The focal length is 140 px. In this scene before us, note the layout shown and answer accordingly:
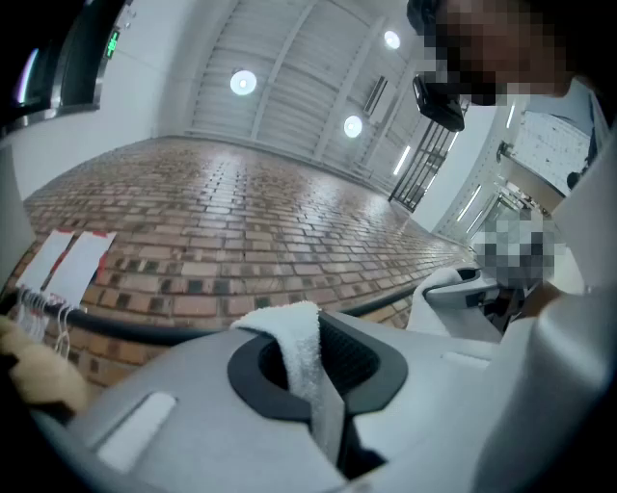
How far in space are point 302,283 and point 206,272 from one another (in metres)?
0.303

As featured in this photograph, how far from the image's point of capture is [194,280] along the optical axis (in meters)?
0.333

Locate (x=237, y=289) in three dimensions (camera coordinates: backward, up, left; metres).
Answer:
(-0.375, -0.129, 0.203)

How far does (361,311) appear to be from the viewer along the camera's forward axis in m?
0.462

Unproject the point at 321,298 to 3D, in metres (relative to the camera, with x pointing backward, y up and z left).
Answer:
(-0.458, -0.182, -0.039)

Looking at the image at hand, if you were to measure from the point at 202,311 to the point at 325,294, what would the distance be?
368 mm

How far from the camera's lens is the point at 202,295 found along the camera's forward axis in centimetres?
31.6

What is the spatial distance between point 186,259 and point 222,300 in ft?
0.616

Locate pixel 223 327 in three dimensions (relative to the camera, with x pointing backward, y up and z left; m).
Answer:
(-0.277, -0.194, 0.198)

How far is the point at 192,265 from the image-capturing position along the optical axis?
1.200 feet

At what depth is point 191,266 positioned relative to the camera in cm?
36.0

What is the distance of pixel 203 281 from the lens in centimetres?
34.4

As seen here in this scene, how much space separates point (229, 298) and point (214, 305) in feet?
0.148

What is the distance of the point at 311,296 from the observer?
0.454 meters

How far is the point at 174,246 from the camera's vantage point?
1.257 ft

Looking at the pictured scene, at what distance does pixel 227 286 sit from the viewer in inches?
14.43
